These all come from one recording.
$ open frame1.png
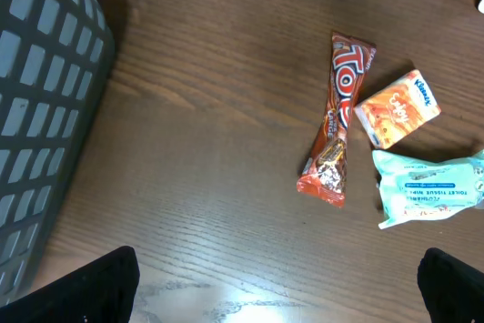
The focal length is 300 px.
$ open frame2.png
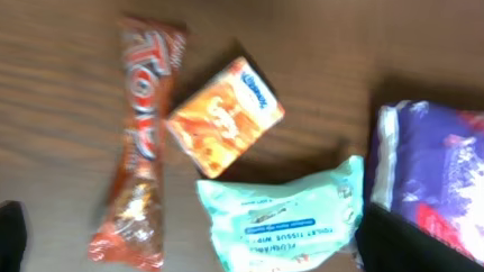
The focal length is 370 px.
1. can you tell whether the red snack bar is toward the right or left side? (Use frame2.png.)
left
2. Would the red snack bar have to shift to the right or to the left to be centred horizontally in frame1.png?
left
